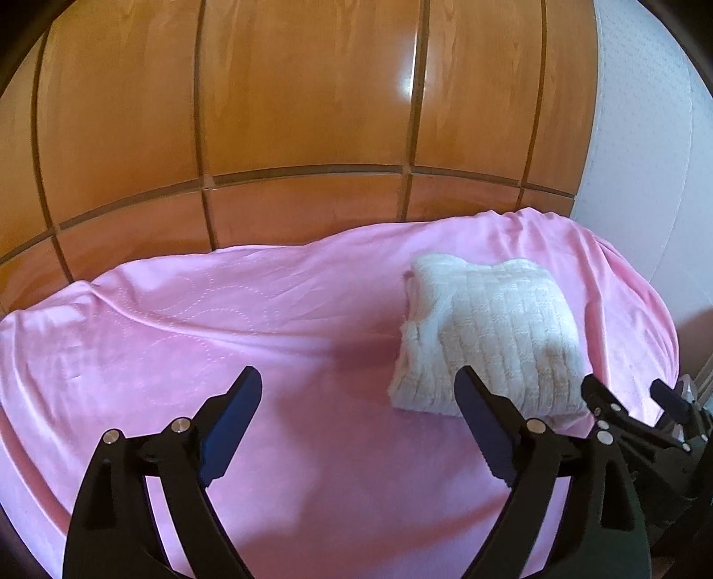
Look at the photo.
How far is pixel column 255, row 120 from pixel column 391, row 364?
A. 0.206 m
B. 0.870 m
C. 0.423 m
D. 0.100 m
C.
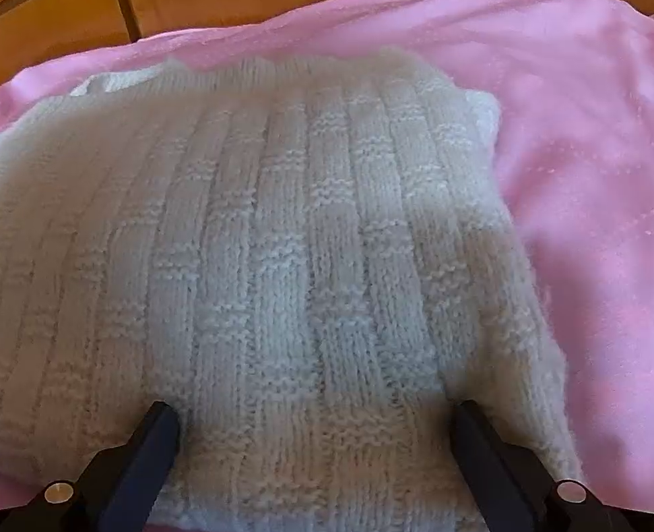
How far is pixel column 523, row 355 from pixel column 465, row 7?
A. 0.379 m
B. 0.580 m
A.
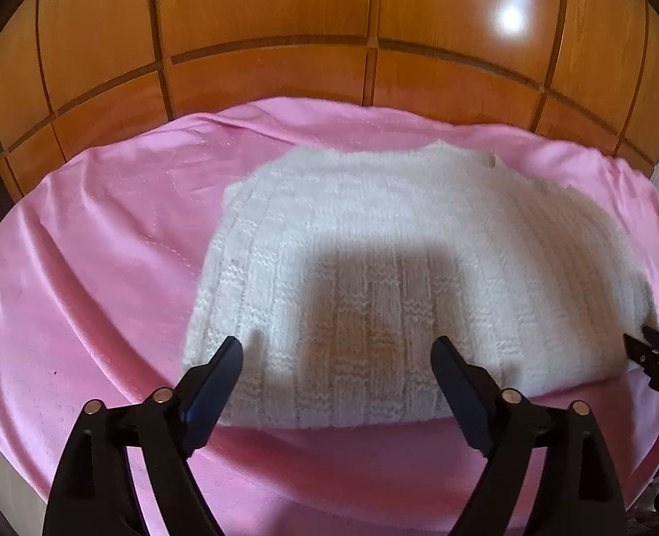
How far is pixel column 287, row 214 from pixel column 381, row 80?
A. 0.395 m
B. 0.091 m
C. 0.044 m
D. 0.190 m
A.
